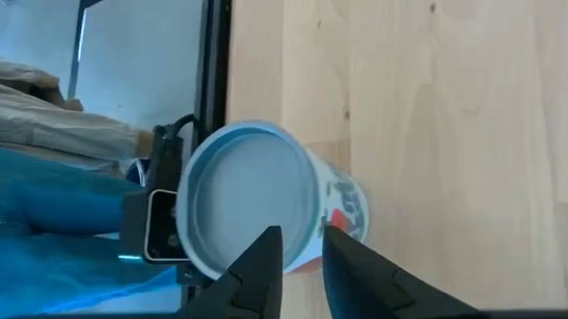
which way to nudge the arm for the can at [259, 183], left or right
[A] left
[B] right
A
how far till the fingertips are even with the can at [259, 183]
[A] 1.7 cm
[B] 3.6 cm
B
